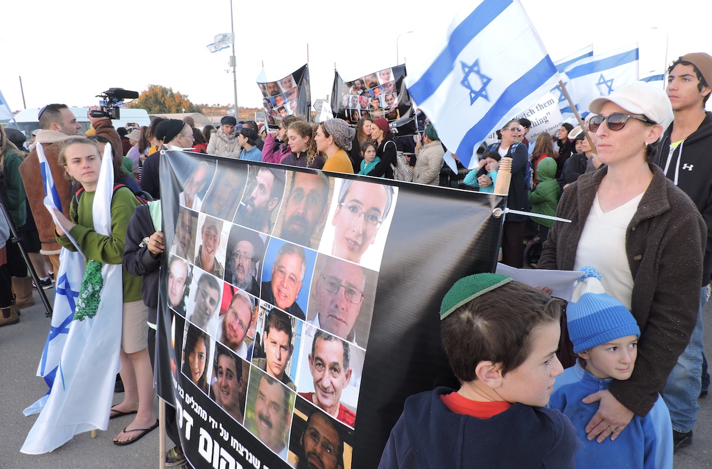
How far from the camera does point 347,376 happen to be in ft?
4.50

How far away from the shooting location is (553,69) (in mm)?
2066

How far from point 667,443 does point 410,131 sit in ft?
26.0

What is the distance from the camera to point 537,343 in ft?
3.54

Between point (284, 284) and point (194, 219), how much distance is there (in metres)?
0.76

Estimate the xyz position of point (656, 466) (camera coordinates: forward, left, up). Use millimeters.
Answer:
(1504, -985, -760)

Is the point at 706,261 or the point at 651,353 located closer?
the point at 651,353

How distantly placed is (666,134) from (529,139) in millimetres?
4694

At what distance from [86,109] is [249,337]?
88.6ft

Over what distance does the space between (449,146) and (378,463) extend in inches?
55.1

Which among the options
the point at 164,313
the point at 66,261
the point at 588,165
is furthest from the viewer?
the point at 588,165

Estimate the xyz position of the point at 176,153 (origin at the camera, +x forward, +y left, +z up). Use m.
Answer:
(2.40, 0.94, 0.43)

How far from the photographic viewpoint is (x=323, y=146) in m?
4.63

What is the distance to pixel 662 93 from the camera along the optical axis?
1.61m

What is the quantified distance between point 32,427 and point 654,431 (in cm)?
340

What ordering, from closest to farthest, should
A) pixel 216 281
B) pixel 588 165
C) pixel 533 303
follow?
pixel 533 303 → pixel 216 281 → pixel 588 165

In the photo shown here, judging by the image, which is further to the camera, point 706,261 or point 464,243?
point 706,261

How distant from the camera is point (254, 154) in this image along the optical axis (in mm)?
7203

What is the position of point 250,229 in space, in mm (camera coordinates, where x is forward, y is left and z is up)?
(1803, 414, 19)

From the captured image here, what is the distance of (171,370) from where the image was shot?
7.52 feet

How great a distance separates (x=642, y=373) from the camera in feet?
5.01

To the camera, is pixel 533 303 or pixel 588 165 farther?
pixel 588 165

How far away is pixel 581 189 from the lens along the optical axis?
191cm
